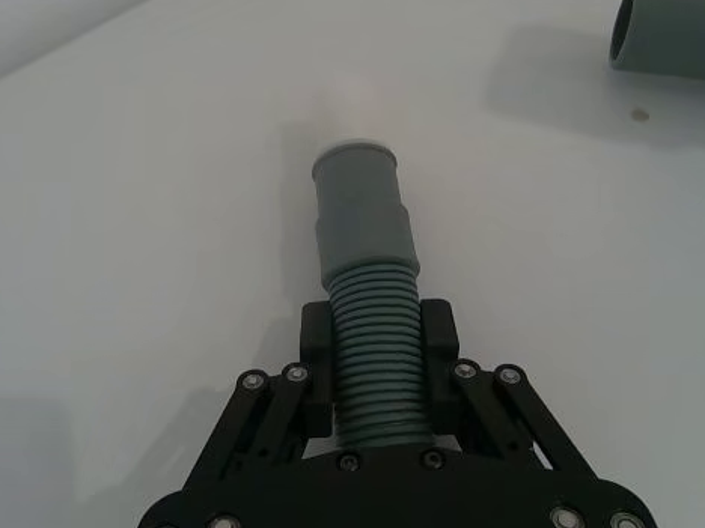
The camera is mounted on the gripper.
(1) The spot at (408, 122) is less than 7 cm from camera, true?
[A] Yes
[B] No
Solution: [B]
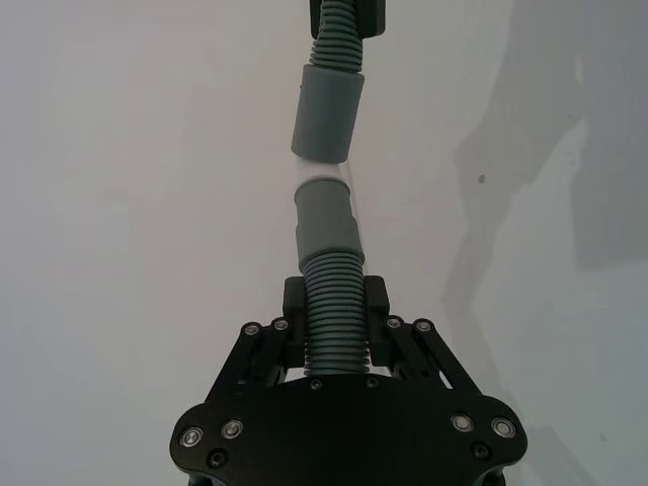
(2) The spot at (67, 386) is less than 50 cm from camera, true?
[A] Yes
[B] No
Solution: [A]
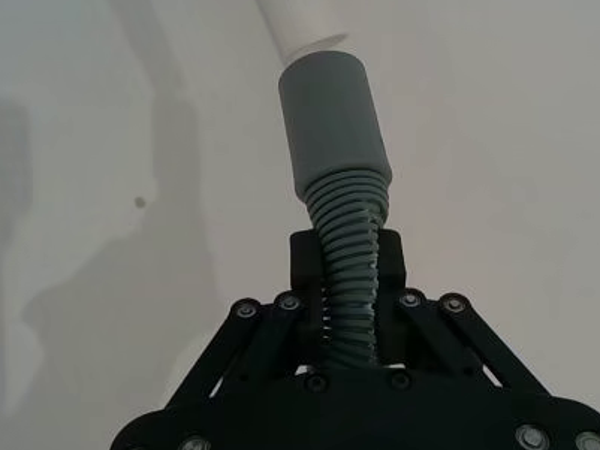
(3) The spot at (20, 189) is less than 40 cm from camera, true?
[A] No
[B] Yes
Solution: [B]
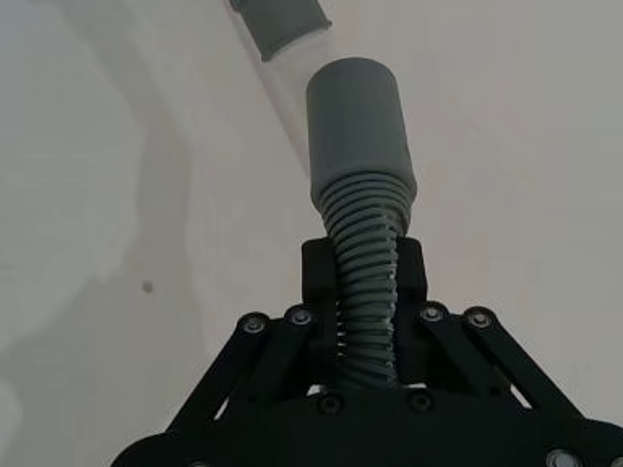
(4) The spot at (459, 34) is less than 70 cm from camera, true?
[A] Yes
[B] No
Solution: [A]
